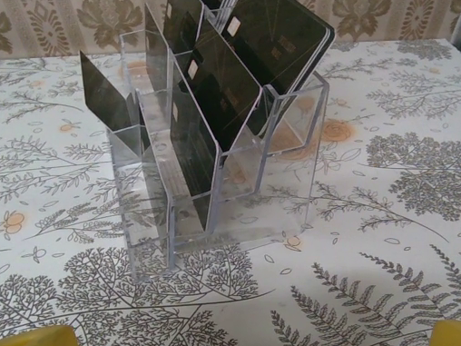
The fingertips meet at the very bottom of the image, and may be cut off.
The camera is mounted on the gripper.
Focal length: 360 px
What about the glossy black rectangular card near (184,9), within 300 mm of the jaw tips? -> yes
